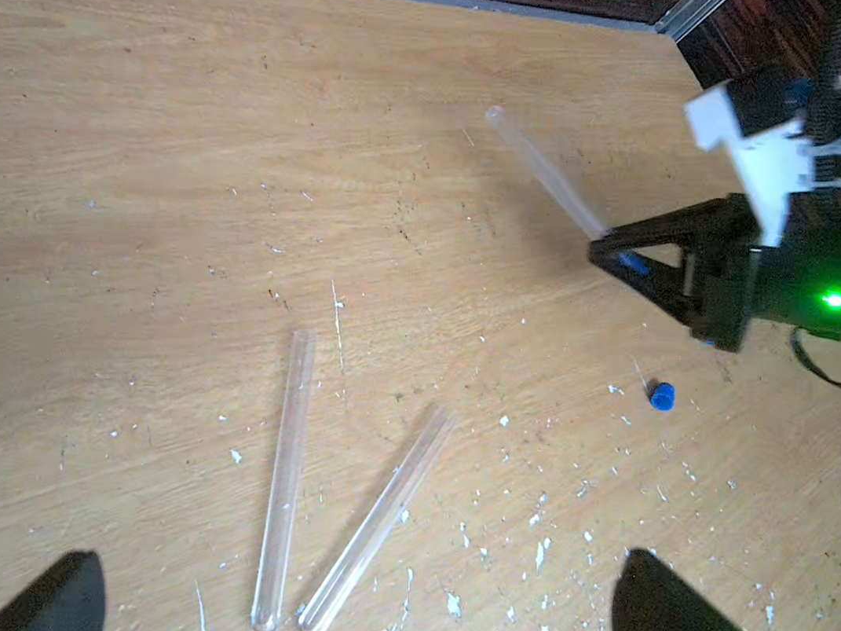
Query: For alignment with the blue stopper at (662, 393), is a rightward move of the end effector required?
Result: Yep.
Query: Suppose you drive the end effector forward by 280 mm. Would you still come up short of the test tube at (348, 570)?
Result: Nope.
Query: how much further forward from fingertips to the blue stopper at (662, 393)
In millimetres, please. Roughly is fine. Just the number.
Result: 293
